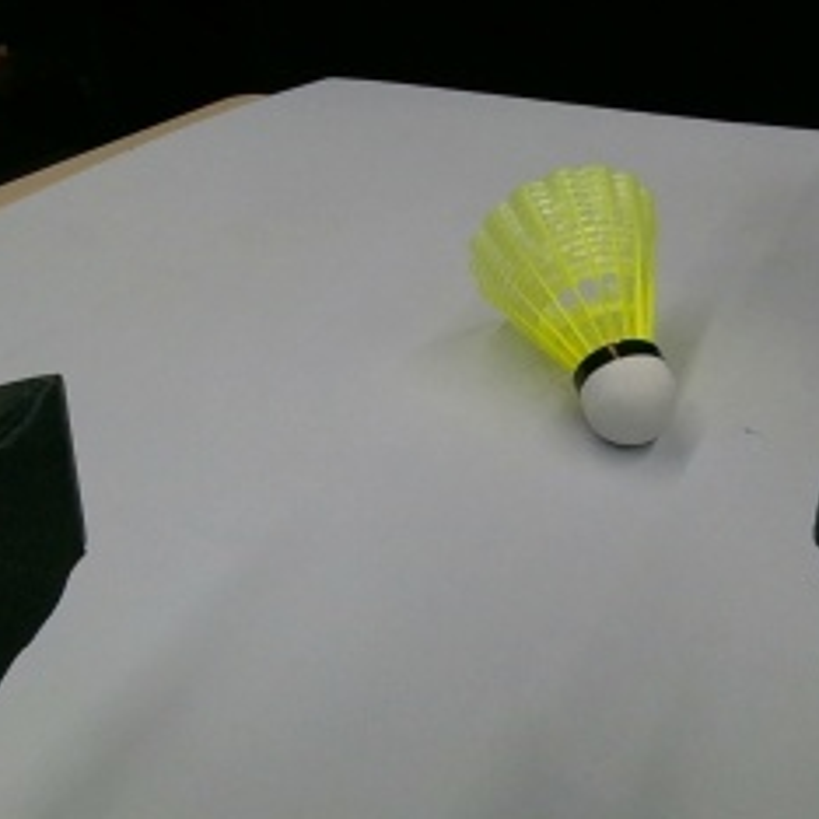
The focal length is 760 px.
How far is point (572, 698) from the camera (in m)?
0.161
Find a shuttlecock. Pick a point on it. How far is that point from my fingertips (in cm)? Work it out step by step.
Where the fingertips would meet: pixel (460, 449), depth ~ 11.4 cm
Shuttlecock: pixel (561, 243), depth ~ 23.1 cm
Forward = object depth - fingertip depth = 23.1 - 11.4 = 11.7 cm
Right of the fingertips ~ 4.1 cm
Down from the fingertips ~ -5.5 cm
Straight-line distance = sqrt(forward**2 + right**2 + down**2) = sqrt(11.7**2 + 4.1**2 + (-5.5)**2) = 13.6 cm
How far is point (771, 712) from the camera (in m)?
0.156
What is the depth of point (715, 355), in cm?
25.8
